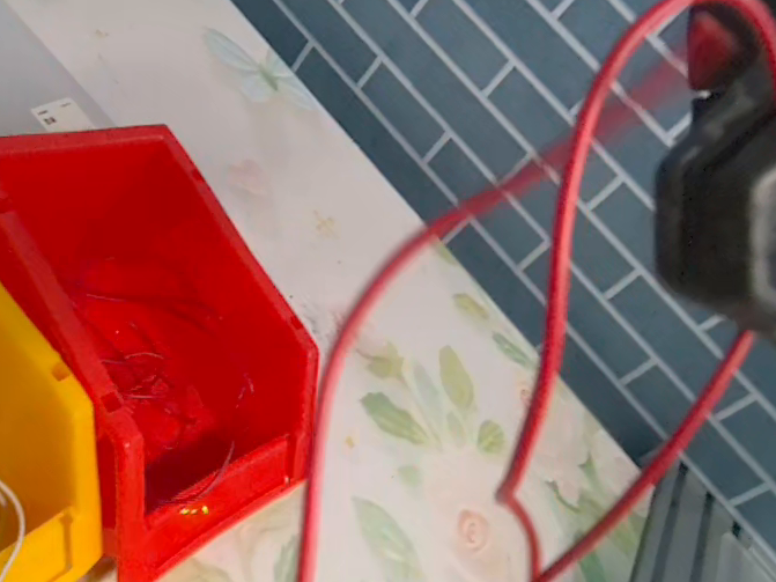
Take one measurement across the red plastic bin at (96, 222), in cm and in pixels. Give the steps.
Physical size ≈ 17.7 cm
Edges: (76, 134), (235, 521)
Size in pixels = sqrt((235 - 76)^2 + (521 - 134)^2) = 418 px
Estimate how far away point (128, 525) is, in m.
0.282
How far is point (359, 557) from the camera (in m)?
0.406
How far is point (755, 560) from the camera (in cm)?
62.8
